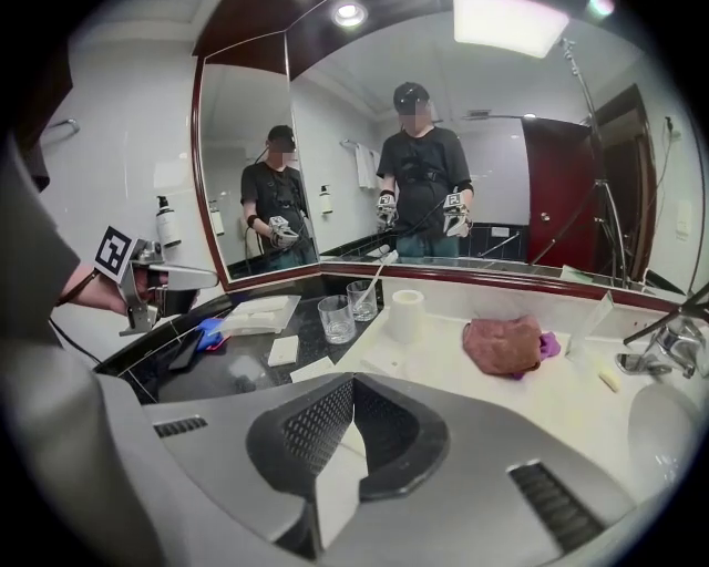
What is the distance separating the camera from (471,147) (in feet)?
4.714

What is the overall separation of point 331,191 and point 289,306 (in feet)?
2.713

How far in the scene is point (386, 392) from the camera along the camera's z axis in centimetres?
8.1

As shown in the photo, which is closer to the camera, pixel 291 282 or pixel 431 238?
pixel 291 282

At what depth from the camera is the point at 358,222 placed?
1278 millimetres

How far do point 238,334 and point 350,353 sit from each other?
364 mm

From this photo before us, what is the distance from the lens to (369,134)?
4.209 ft

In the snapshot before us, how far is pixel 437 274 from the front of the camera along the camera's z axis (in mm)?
376

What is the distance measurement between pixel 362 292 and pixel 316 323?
0.552ft

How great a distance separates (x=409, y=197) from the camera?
0.864 m

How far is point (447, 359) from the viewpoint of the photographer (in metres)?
0.291

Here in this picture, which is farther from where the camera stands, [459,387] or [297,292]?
[297,292]

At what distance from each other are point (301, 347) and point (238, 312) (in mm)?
282

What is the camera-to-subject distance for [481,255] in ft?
6.669

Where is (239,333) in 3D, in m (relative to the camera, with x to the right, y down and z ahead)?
(-0.358, 0.141, 0.440)

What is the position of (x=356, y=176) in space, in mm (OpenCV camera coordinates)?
(-8, -884, 1186)

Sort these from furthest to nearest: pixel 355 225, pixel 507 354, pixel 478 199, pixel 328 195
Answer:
pixel 478 199, pixel 355 225, pixel 328 195, pixel 507 354

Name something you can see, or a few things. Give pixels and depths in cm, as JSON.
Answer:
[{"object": "toothbrush", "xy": [369, 285], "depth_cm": 47.0}]
